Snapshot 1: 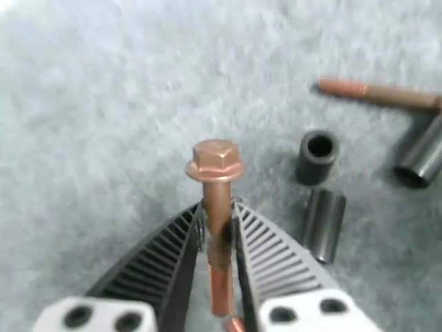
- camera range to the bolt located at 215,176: 10.4 cm
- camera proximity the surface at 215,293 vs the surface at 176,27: the surface at 215,293
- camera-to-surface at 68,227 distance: 20.0 cm
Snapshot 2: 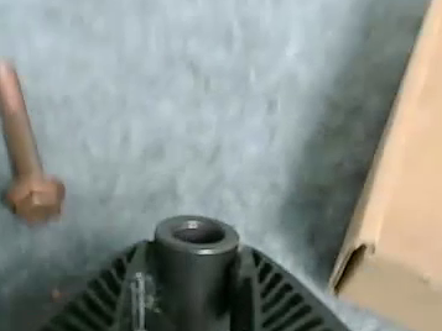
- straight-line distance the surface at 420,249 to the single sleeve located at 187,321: 10.4 cm
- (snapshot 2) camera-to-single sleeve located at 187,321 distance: 12.2 cm
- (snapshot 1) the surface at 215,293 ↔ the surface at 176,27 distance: 20.5 cm
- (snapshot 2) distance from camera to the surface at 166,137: 21.5 cm
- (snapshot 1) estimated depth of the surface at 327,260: 14.6 cm
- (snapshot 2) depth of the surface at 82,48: 23.8 cm
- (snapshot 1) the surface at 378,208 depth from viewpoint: 15.9 cm
